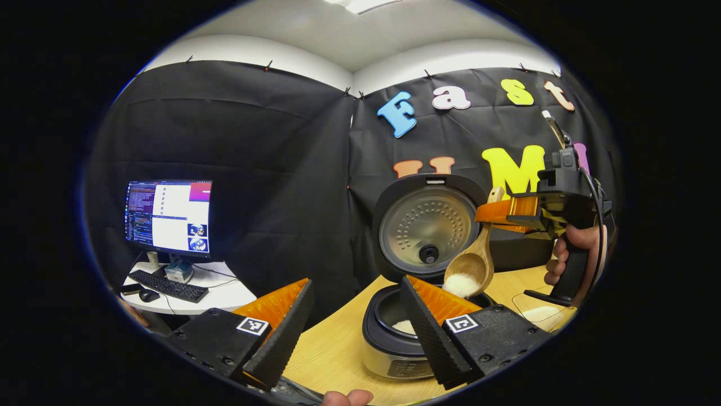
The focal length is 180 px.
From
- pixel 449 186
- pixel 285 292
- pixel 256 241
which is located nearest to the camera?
pixel 285 292

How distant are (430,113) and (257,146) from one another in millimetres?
907

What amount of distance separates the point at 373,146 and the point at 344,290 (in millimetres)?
977

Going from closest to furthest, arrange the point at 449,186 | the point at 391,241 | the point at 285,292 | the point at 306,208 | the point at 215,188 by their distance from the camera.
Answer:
the point at 285,292, the point at 449,186, the point at 391,241, the point at 215,188, the point at 306,208

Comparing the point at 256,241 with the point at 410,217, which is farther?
the point at 256,241

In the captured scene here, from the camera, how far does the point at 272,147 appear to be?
735 millimetres

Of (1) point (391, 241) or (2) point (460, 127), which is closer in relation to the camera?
(1) point (391, 241)

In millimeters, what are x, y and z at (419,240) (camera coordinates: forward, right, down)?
(308, 110, 74)

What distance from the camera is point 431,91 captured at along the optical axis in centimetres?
79.3

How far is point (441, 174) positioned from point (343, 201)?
31.40 inches

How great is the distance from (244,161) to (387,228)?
0.696m

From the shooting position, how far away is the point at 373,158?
100.1 cm

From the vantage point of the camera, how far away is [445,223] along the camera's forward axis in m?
0.288

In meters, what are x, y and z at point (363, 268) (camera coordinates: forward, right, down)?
(0.931, 0.022, 0.396)

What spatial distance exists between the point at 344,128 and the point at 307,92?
36.2cm

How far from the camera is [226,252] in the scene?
1.921ft

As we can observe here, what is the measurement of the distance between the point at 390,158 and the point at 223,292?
3.335 feet

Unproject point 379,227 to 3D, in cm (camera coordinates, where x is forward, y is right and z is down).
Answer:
(30.1, 3.6, 4.4)

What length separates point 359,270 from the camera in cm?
94.2

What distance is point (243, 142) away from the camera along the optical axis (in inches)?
24.71

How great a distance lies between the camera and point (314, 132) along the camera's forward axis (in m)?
0.899

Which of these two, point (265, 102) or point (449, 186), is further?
point (265, 102)

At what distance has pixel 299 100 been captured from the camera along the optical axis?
802 millimetres
